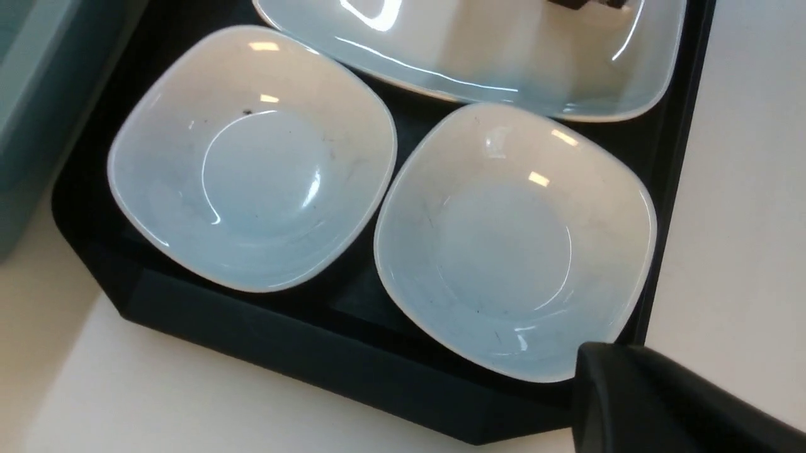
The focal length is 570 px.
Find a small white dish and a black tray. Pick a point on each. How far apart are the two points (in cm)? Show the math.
Small white dish: pixel (253, 155), depth ≈ 30.1 cm
Black tray: pixel (325, 331), depth ≈ 25.9 cm
Gap in the image plane ≈ 9.7 cm
Depth gap = 30.1 − 25.9 = 4.2 cm
Straight-line distance = √(gap in the image plane² + depth gap²) = √(9.7² + 4.2²) = 10.6 cm
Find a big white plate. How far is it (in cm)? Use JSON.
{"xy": [577, 65], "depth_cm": 32.2}
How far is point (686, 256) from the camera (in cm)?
30.1
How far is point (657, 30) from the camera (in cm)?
32.4
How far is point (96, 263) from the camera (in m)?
0.27
